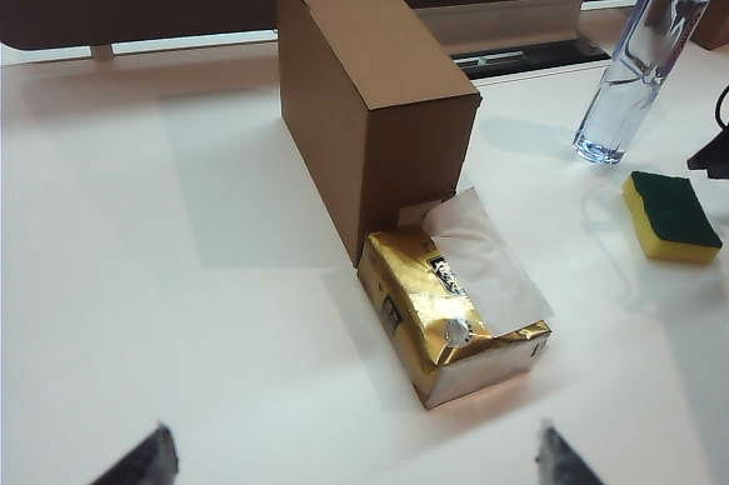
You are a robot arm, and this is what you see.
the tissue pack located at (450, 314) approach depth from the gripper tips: 26.4 centimeters.
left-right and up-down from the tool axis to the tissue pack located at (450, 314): Right by 3.6 centimeters; down by 18.0 centimeters.
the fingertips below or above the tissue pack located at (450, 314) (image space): Below.
